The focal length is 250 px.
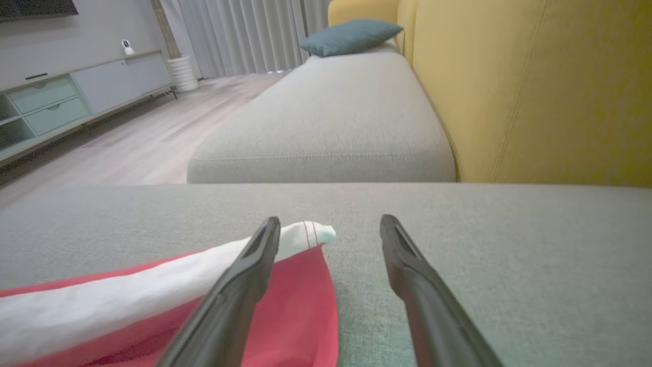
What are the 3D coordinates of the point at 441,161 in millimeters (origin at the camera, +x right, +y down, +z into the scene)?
(206, -77, 445)

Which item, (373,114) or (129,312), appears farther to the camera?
(373,114)

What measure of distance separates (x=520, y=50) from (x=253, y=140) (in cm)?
44.7

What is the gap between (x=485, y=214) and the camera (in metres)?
0.23

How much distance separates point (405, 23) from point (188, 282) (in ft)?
5.49

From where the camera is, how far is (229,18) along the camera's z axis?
10.286 ft

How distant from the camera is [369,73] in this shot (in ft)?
2.78

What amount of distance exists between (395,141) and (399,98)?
0.22 meters

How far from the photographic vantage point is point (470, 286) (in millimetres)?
166

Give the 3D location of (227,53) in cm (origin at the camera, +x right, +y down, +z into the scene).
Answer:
(-135.2, -207.2, 338.6)

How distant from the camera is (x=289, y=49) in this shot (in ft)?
10.63

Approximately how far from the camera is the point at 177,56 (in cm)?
286.5

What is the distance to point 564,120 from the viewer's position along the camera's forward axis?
30.1 cm

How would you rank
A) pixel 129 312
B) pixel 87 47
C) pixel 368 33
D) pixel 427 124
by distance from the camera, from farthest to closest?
pixel 87 47 → pixel 368 33 → pixel 427 124 → pixel 129 312

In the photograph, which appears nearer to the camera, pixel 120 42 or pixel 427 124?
pixel 427 124

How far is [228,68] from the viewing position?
3.49 meters

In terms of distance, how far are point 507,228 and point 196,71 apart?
4335mm

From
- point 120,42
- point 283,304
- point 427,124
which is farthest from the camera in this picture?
point 120,42

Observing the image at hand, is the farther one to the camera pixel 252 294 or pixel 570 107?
pixel 570 107

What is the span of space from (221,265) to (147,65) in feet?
10.21

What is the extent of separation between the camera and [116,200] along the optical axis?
34.5cm

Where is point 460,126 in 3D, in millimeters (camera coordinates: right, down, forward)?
(247, -145, 460)

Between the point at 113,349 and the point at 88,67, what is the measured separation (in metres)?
2.70
